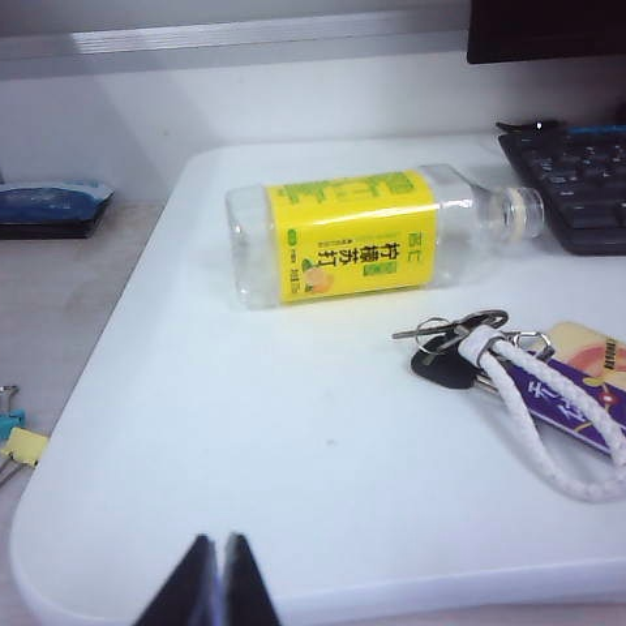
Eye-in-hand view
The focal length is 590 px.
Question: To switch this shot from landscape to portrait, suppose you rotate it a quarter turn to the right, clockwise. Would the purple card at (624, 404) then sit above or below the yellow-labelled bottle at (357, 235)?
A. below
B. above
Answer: A.

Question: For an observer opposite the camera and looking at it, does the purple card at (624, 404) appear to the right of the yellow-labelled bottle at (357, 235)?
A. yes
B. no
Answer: B.

